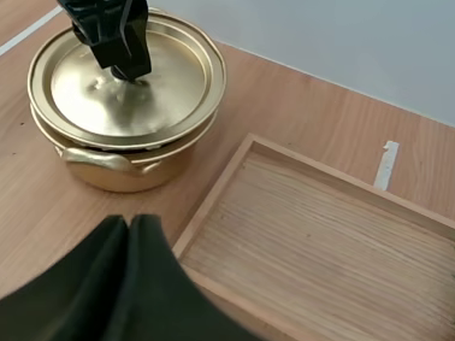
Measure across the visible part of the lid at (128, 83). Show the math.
Physical size ≈ 17.3 cm
Endpoints: (31, 105), (223, 63)
Size in pixels = √((223 − 31)² + (105 − 63)²) = 197 px
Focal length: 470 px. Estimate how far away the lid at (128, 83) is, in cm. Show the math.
Depth = focal length × physical size / size in pixels = 470 × 17.3 / 197 = 41.3 cm
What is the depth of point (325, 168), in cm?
42.5
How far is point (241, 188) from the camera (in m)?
0.422
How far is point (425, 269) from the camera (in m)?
0.372
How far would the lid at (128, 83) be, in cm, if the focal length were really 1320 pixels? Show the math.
Depth = focal length × physical size / size in pixels = 1320 × 17.3 / 197 = 115.9 cm
